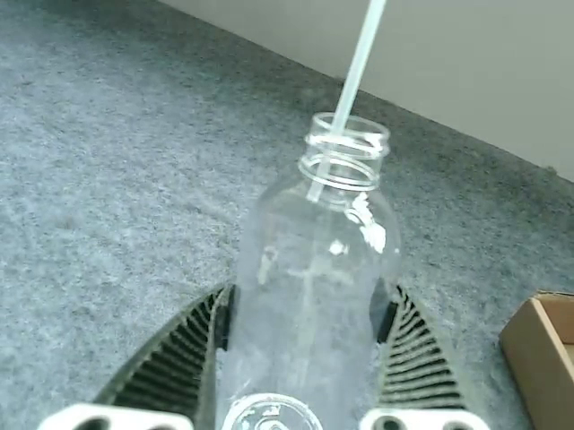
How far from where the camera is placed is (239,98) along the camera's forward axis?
396 mm

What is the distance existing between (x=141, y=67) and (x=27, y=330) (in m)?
0.29

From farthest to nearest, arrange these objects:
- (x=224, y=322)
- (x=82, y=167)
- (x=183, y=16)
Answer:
1. (x=183, y=16)
2. (x=82, y=167)
3. (x=224, y=322)

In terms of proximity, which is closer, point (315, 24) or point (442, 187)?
point (442, 187)

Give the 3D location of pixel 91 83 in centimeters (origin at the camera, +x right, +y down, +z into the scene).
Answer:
(-18.6, -11.9, 36.6)

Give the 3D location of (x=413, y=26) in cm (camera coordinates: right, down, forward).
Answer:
(12.1, -19.9, 42.8)

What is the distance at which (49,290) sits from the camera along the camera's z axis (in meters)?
0.22

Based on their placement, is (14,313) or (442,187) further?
(442,187)

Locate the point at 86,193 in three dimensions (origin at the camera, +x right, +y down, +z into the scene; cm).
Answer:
(-14.2, -1.5, 27.4)

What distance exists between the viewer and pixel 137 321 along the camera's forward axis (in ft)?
0.71

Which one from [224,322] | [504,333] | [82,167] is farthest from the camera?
[82,167]

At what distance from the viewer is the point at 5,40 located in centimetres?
39.4

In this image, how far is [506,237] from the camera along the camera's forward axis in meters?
0.32

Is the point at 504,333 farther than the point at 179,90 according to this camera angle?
No

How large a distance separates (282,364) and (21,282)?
168mm

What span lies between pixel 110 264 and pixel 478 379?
219 mm

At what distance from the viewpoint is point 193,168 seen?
310 millimetres

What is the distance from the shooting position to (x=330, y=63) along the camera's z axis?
490 mm

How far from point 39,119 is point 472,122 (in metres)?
0.41

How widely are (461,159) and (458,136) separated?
1.82 inches

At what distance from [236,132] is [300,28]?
21.6cm

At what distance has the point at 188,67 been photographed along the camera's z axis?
0.42 metres

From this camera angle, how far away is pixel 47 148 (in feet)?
0.98
